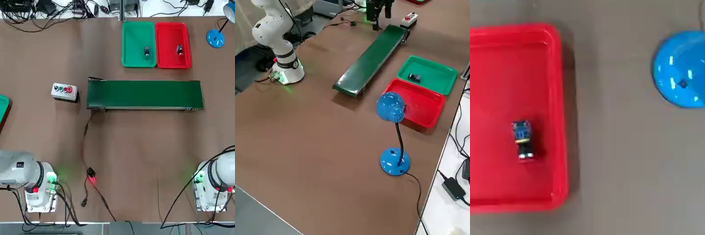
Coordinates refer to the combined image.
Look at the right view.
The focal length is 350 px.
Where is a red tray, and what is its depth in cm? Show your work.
Position in the image: (486, 60)
Edges: (489, 28), (496, 212)
Apparent size = sqrt((496 - 489)^2 + (212 - 28)^2) = 184 px
Actual size ≈ 32.9 cm
Distance = focal length * actual size / apparent size = 350 * 32.9 / 184 = 62.6 cm
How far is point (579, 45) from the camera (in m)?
0.645
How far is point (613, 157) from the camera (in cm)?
63.5
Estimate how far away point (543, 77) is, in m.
0.644
